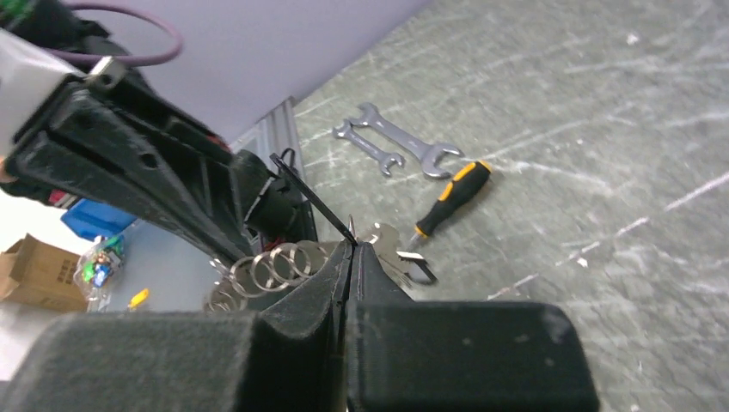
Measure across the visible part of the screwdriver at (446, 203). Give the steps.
Physical span ~ 12.1 cm
Opposite edges: (408, 242), (487, 163)
Span in the image = sqrt((487 - 408)**2 + (242 - 163)**2) = 112 px
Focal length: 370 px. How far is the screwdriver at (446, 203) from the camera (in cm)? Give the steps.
Distance from the camera = focal length * physical span / span in the image = 370 * 12.1 / 112 = 40.0 cm
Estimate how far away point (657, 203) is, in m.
0.309
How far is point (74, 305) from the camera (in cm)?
228.9
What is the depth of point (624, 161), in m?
0.340
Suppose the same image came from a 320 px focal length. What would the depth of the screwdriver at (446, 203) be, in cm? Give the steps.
Distance from the camera = focal length * physical span / span in the image = 320 * 12.1 / 112 = 34.6 cm
